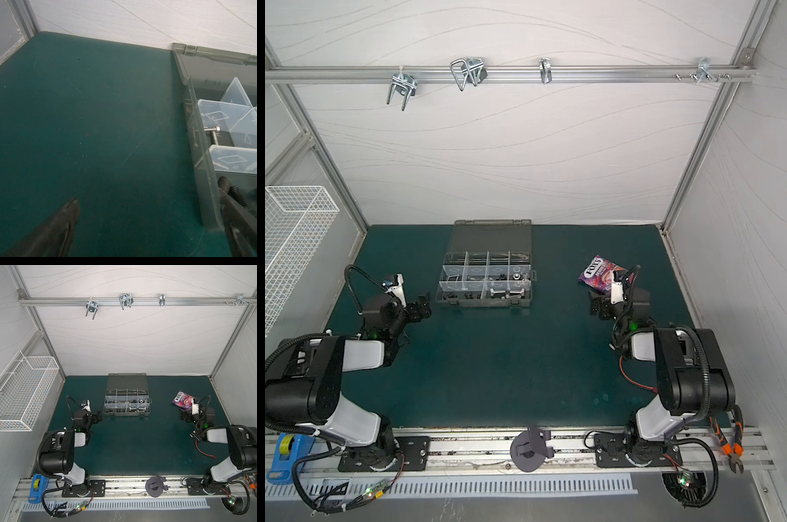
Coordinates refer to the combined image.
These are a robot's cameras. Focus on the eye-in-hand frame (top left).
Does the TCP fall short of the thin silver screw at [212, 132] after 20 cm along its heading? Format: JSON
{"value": false}
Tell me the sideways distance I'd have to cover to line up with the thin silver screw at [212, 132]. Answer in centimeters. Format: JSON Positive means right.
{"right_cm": 10.0}
